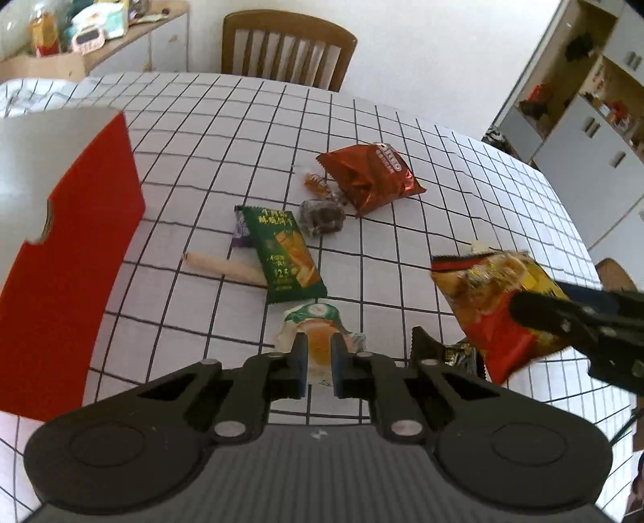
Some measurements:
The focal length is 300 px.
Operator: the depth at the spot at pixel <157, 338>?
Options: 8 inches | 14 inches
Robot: 8 inches
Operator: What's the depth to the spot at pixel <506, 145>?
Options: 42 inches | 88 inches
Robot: 88 inches
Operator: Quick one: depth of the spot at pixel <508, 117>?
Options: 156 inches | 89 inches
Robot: 89 inches
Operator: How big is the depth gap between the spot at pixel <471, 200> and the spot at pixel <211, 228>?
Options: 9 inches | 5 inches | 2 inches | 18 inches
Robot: 5 inches
